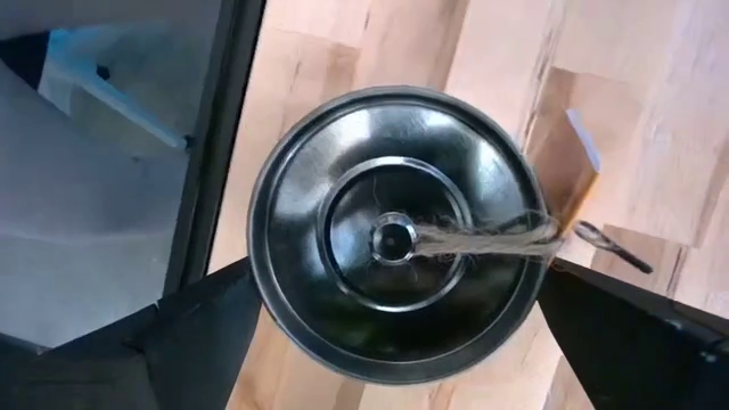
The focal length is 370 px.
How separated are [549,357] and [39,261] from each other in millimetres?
1595

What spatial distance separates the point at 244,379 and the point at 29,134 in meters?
0.49

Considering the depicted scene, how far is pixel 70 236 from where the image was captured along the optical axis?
55.6 cm

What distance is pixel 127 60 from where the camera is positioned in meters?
1.01

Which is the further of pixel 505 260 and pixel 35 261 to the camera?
pixel 35 261

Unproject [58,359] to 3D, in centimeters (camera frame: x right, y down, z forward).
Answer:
(-3.8, 1.9, 4.4)

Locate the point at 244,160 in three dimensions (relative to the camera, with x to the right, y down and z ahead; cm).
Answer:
(-6.5, -2.3, 18.8)

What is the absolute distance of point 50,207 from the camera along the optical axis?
50.2 cm

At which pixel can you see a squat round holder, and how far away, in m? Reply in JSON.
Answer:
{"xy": [392, 232], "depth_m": 0.093}

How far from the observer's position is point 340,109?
0.310 ft

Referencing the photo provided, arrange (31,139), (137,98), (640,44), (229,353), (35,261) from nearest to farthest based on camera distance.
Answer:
(229,353), (640,44), (31,139), (137,98), (35,261)

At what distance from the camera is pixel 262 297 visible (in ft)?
0.30

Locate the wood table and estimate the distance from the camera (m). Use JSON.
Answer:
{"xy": [638, 103], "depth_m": 0.167}

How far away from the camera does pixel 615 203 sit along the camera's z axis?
0.17 meters

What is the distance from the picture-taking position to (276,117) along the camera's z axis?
0.18m

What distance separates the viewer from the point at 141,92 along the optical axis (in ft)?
3.30

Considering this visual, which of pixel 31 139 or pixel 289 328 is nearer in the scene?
pixel 289 328

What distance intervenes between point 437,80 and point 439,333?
0.406 feet

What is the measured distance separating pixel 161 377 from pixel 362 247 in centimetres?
5.1
